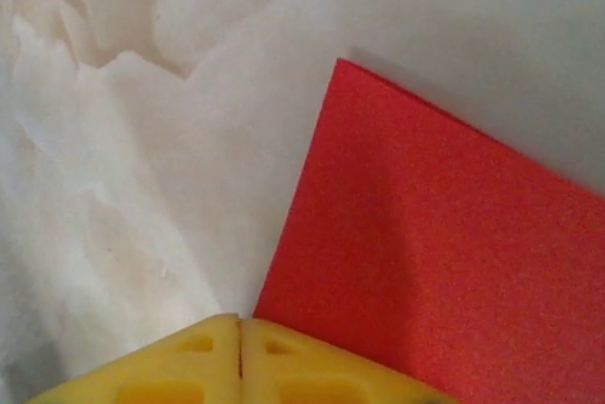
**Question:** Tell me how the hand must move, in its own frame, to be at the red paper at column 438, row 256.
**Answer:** right 23mm, then up 30mm, then back 15mm

